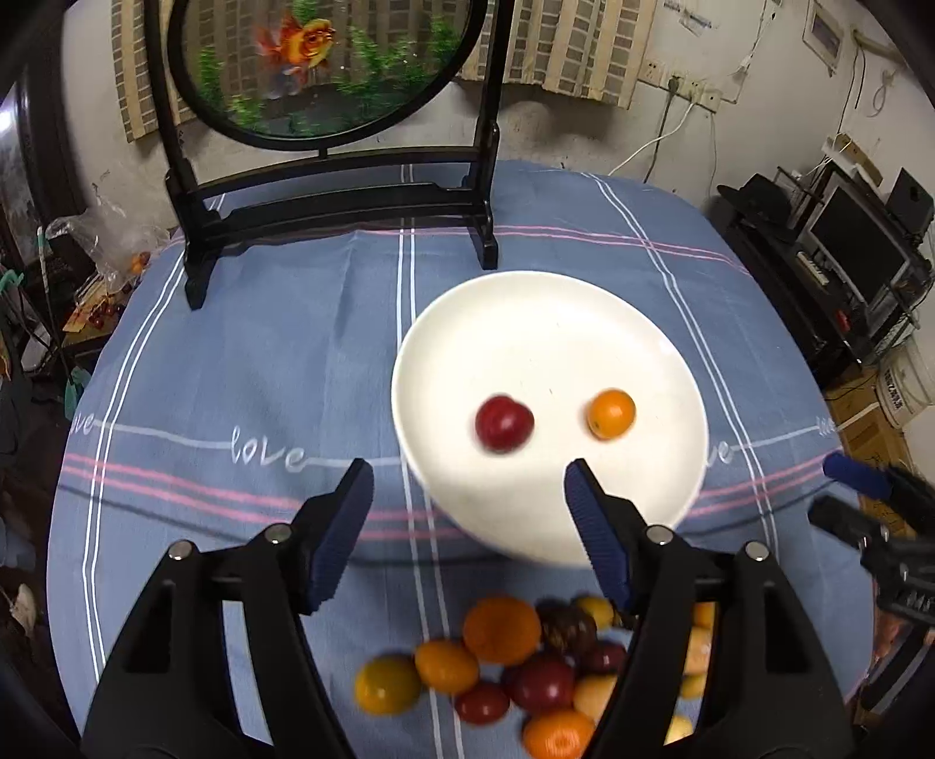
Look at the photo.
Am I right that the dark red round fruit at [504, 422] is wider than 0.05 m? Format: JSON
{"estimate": false}

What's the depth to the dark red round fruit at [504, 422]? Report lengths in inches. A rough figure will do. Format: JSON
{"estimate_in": 9}

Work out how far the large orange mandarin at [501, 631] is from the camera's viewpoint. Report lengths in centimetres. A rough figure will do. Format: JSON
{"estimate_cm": 16}

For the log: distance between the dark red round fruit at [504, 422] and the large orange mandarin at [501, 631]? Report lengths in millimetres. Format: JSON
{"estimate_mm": 129}

